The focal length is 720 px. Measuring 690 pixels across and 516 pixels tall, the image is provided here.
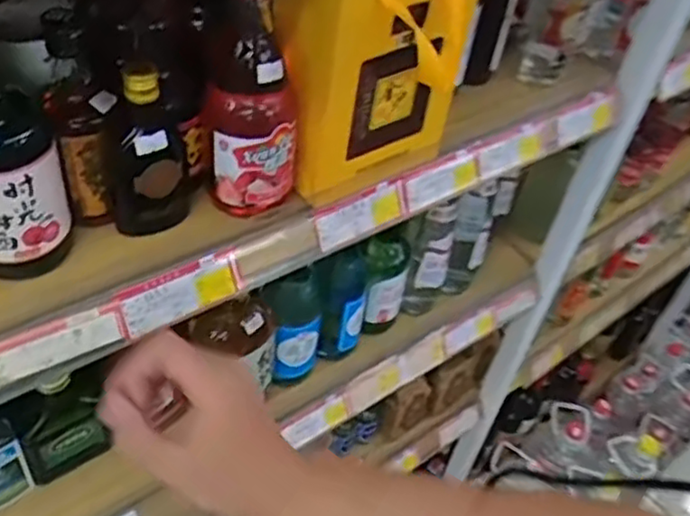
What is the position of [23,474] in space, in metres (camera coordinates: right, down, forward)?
(-0.297, 0.199, 0.661)

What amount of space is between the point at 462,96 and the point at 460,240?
9.50 inches

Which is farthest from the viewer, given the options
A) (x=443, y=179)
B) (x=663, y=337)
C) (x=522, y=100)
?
(x=663, y=337)

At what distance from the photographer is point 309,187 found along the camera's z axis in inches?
21.97

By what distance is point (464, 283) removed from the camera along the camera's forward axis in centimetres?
94.4

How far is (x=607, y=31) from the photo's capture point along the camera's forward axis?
85.7 cm

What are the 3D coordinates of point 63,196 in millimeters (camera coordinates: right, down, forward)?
(-189, -42, 482)

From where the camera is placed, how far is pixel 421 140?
23.69 inches

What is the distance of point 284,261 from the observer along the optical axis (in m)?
0.57

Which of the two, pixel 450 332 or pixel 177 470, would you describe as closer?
pixel 177 470

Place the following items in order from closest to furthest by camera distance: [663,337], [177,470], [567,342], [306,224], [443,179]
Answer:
[177,470]
[306,224]
[443,179]
[567,342]
[663,337]

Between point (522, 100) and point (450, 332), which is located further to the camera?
point (450, 332)

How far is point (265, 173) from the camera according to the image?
0.52 metres

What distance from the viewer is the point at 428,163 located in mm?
625

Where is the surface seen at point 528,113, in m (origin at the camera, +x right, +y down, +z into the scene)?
(0.197, -0.155, 0.767)

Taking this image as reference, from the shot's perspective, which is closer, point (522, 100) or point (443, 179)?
point (443, 179)

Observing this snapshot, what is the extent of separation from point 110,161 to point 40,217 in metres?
0.07

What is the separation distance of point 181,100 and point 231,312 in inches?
8.84

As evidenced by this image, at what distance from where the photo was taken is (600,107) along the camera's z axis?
0.75 meters

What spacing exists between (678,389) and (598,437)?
0.35 metres

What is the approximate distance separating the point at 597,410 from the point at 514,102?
1162 mm

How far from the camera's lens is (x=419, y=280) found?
85.6 cm

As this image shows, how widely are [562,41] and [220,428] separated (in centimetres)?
52.2
